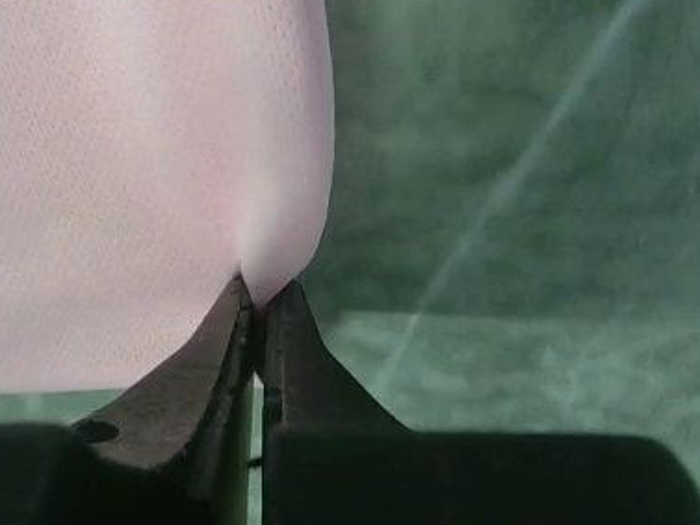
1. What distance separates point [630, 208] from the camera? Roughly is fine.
It's 13 centimetres away.
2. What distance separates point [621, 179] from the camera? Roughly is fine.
It's 13 centimetres away.
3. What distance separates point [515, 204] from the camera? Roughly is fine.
It's 13 centimetres away.
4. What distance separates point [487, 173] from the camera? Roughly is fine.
It's 13 centimetres away.
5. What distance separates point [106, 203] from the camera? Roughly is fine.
It's 14 centimetres away.
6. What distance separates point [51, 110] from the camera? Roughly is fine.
It's 13 centimetres away.
